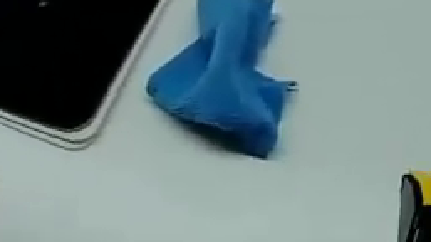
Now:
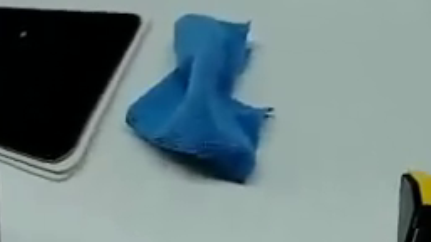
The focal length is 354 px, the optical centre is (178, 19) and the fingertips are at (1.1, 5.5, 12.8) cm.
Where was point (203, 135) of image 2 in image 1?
[224, 107]
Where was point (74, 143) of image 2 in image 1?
[93, 113]
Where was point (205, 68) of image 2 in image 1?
[228, 39]
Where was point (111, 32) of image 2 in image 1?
[132, 2]
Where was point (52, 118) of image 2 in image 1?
[71, 88]
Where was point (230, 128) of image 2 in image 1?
[252, 101]
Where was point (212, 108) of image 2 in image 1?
[234, 80]
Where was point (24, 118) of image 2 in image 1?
[42, 87]
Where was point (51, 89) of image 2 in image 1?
[70, 58]
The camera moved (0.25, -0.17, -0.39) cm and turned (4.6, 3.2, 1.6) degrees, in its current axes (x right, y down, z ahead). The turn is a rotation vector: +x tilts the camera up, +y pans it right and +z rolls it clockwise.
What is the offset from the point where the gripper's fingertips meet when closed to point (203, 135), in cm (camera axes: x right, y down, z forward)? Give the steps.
In image 1: (224, 107)
Lens distortion: small
Corrected for the turn = (224, 107) rotated by (-4.6, -3.2, -1.6) degrees = (208, 136)
Shift in x = 208 - 203 = 5 px, too small to triangulate
Depth by eye ≈ 18.3 cm
Right of the camera ≈ 1.4 cm
Down from the camera ≈ 6.3 cm
From the fingertips = (right, down, depth) - fingertips = (1.4, 6.3, 18.3) - (1.1, 5.5, 12.8) = (0.3, 0.8, 5.5) cm
Would closing now pinch that exact spot? no
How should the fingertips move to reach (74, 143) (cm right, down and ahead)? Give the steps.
In image 1: (93, 113)
Lens distortion: too large to triangulate
Depth by eye ≈ 20.7 cm
Right of the camera ≈ -6.6 cm
Down from the camera ≈ 7.9 cm
From the fingertips = (right, down, depth) - fingertips = (-6.6, 7.9, 20.7) - (1.1, 5.5, 12.8) = (-7.7, 2.4, 7.9) cm
Would closing now pinch that exact spot? no
